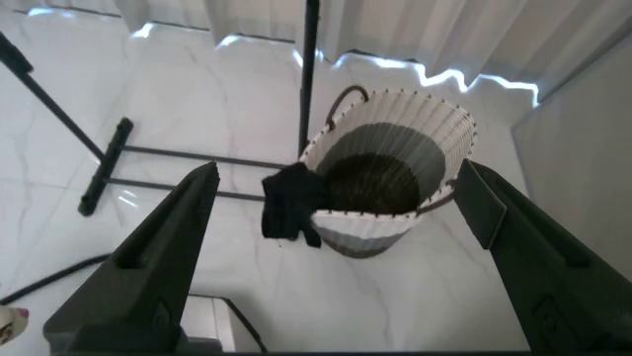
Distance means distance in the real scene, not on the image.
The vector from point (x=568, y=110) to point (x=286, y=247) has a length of 115.1 centimetres.
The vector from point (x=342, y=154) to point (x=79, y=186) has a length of 94.2 centimetres.
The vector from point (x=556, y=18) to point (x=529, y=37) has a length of 10.5 centimetres.
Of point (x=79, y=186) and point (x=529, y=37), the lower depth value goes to point (x=79, y=186).
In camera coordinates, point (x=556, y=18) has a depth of 123.7 centimetres.
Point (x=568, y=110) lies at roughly 117.0 centimetres from the camera.
